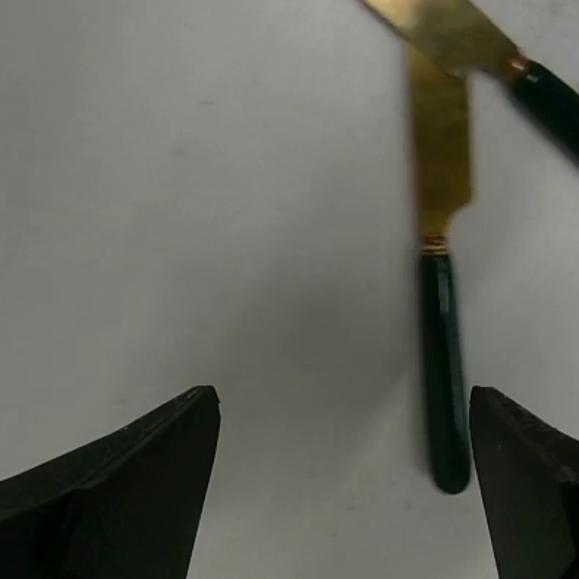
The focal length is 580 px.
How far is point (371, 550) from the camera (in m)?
0.21
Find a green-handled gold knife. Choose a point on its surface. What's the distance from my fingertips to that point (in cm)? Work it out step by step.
Where the fingertips would meet: at (339, 399), depth ≈ 14.9 cm
Green-handled gold knife: at (437, 93), depth ≈ 14.7 cm
Ahead = object depth - fingertip depth = 14.7 - 14.9 = -0.2 cm
Right of the fingertips ≈ 2.5 cm
Down from the fingertips ≈ -7.9 cm
Total distance = sqrt(ahead^2 + right^2 + down^2) = sqrt((-0.2)^2 + 2.5^2 + (-7.9)^2) = 8.3 cm
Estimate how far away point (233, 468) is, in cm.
19.4
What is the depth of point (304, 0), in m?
0.14
